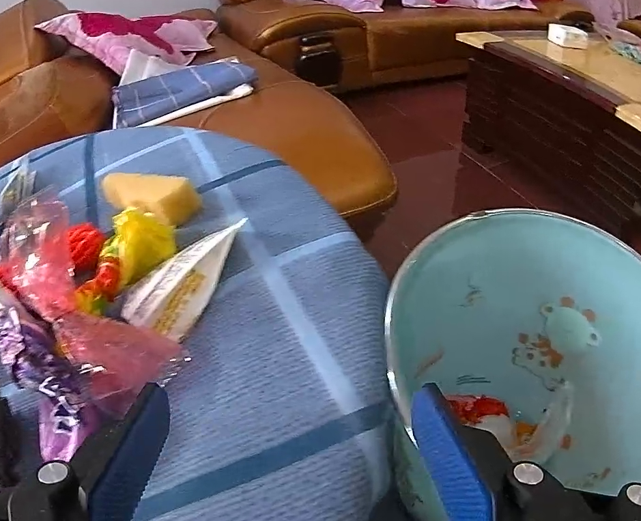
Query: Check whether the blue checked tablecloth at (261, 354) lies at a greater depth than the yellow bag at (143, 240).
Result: No.
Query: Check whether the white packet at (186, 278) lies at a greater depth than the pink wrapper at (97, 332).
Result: Yes.
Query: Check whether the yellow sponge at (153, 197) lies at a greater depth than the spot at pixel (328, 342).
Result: Yes.
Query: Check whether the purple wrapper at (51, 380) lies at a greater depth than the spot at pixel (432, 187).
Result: No.
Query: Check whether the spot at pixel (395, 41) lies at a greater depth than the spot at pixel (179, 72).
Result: Yes.
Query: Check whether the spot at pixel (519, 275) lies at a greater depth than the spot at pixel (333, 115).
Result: No.
